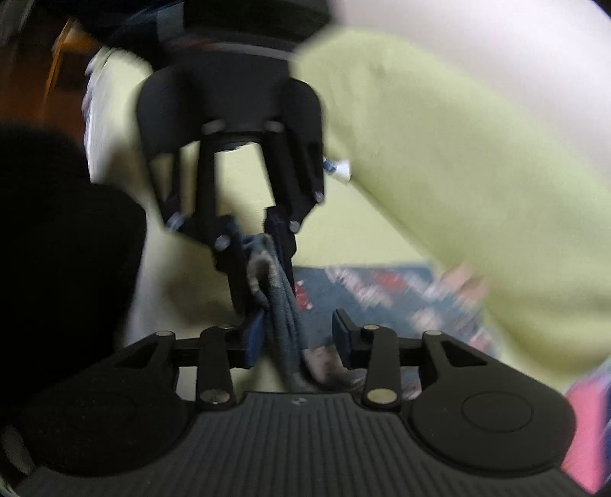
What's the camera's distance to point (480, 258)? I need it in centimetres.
I'd say 42.7cm.

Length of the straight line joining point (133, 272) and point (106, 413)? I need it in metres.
Just about 0.164m.

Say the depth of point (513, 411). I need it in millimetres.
Depth: 40mm.

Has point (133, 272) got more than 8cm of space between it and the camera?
yes

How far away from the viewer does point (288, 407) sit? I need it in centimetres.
I'd estimate 5.3cm.

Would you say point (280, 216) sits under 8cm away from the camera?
no

